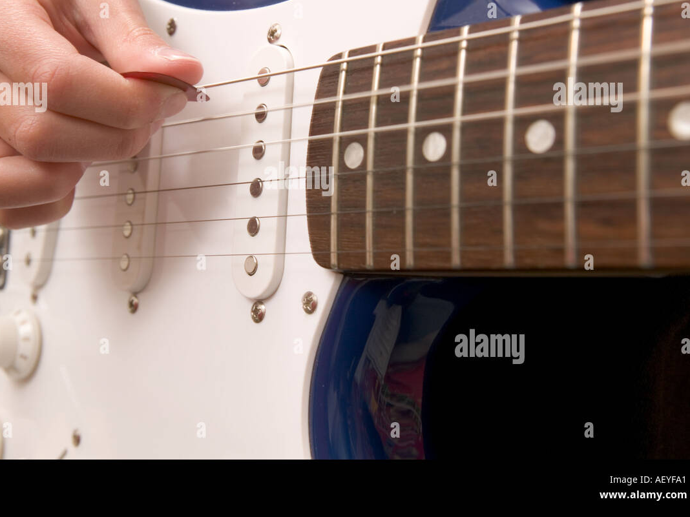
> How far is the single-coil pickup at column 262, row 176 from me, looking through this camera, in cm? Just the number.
20.8
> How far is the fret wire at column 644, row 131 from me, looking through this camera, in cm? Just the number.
14.3
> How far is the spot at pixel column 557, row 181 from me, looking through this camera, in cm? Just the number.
15.2
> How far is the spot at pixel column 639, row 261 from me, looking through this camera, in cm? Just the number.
14.3
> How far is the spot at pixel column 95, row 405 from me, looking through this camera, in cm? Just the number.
24.7
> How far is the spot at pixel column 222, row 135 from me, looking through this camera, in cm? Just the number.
22.0
